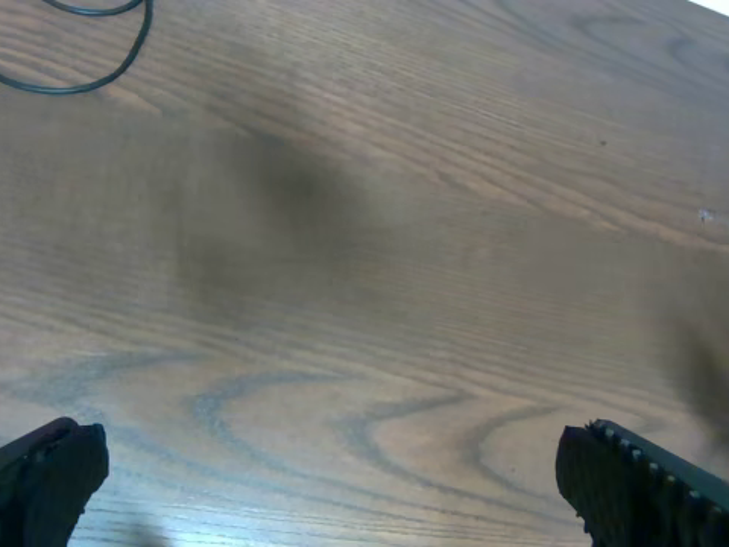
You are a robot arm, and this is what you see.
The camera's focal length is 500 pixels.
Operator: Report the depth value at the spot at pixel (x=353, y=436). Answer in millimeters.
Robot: 364
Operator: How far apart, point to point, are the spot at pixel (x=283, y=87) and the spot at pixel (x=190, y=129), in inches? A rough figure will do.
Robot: 4
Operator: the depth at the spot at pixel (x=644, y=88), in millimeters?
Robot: 572
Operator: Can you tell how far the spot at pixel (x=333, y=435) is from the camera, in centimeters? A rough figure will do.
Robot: 36
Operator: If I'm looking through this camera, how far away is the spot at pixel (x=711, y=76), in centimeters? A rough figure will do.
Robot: 62
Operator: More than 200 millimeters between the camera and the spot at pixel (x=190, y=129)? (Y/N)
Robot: Y.
